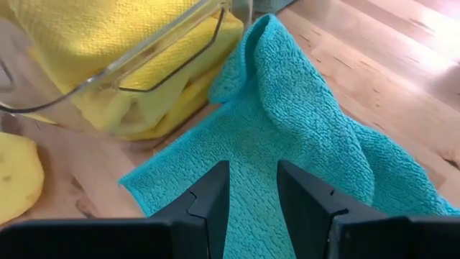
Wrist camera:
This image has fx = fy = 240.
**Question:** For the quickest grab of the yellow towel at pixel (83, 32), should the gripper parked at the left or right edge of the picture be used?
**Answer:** Left

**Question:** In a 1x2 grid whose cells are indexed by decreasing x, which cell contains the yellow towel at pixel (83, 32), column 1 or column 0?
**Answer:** Column 1

